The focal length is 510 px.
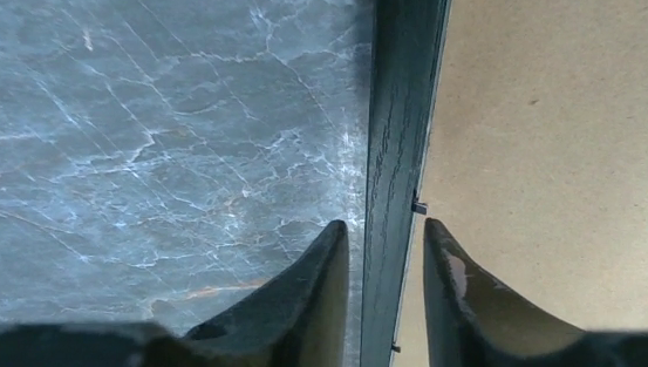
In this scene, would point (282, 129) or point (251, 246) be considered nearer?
point (282, 129)

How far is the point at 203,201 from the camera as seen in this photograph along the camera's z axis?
0.202 m

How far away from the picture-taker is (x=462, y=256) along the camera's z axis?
0.352 ft

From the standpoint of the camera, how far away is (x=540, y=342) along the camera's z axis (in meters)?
0.061

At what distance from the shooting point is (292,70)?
5.84 inches

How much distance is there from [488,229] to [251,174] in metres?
0.088

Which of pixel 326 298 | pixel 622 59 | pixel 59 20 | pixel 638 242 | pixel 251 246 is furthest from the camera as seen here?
pixel 251 246

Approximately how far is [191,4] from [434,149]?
0.080 meters

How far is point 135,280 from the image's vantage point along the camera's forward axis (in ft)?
0.851

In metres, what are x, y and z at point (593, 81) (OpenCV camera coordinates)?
(0.071, -0.027, 0.124)

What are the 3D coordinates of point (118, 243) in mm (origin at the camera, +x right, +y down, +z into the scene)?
(-88, 26, 234)

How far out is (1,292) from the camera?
11.25 inches

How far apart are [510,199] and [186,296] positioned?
171 millimetres

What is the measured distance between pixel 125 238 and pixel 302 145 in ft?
0.340

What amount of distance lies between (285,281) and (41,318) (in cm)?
26.3

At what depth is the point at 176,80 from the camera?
6.22 inches

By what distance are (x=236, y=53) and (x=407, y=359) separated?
0.187m

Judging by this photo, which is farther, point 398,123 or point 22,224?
point 22,224

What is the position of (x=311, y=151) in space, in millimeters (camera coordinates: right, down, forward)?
(-4, -11, 172)

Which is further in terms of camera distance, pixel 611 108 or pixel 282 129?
pixel 282 129

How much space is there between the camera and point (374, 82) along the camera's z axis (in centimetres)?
13.5

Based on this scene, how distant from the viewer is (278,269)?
234 millimetres

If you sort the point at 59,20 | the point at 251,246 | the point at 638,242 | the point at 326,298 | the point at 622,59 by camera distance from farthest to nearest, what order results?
1. the point at 251,246
2. the point at 638,242
3. the point at 59,20
4. the point at 622,59
5. the point at 326,298
